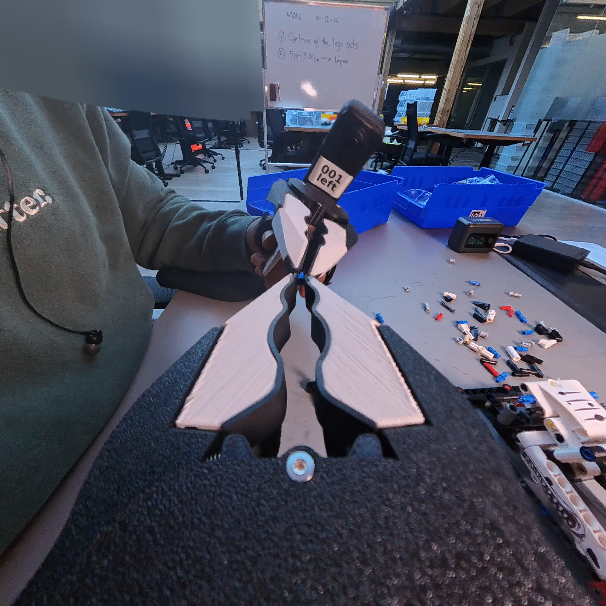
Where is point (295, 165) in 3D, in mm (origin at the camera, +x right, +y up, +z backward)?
(-73, 1351, -2494)

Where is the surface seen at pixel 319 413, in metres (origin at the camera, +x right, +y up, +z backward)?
(0.005, -0.034, -0.077)

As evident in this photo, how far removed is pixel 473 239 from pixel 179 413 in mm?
578

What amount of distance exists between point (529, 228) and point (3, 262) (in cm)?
90.7

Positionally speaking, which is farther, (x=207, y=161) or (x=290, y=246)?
(x=207, y=161)

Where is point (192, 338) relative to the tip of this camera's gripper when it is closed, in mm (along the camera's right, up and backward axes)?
(-129, -56, -145)

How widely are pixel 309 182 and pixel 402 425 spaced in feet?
0.865

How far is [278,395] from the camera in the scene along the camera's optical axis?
0.071 m

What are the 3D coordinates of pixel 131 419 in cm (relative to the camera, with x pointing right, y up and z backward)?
(-4.3, -2.9, -6.4)

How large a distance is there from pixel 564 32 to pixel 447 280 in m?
6.476

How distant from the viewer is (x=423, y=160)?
312.3 centimetres

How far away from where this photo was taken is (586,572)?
14.3 cm

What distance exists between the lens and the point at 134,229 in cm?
35.0

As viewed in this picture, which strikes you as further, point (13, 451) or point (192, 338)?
point (192, 338)

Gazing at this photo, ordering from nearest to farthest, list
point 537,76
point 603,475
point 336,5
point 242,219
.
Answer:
point 603,475 → point 242,219 → point 336,5 → point 537,76

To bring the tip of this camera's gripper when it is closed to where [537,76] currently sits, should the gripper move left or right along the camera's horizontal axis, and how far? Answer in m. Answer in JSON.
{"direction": "right", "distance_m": 3.920}

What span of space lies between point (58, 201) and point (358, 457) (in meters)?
0.285

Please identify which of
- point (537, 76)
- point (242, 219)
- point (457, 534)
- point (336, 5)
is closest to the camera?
point (457, 534)

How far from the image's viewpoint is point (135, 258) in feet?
1.239

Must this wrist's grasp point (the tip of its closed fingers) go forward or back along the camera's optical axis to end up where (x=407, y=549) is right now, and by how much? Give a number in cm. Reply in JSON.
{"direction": "back", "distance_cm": 11.1}

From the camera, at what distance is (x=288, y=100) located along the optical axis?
2072 mm

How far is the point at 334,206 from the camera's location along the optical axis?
26.1 centimetres

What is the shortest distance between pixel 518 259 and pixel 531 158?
6.015 metres

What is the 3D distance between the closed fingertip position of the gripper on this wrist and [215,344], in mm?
77

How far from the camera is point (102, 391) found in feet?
0.722

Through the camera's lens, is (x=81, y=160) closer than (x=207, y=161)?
Yes

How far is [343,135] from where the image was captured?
231 millimetres
